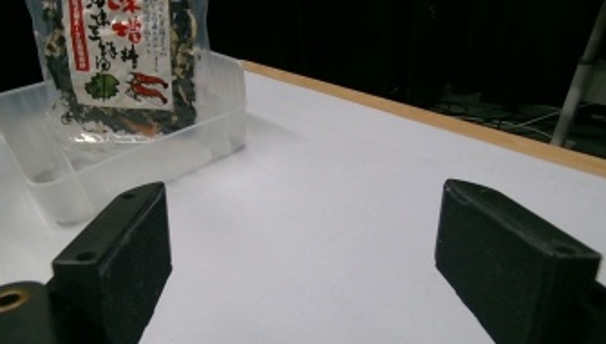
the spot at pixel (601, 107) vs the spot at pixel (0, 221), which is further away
The spot at pixel (601, 107)
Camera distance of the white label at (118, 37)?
351 millimeters
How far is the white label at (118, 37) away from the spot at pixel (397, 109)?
357 millimeters
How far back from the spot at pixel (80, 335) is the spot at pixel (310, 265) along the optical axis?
226 millimeters
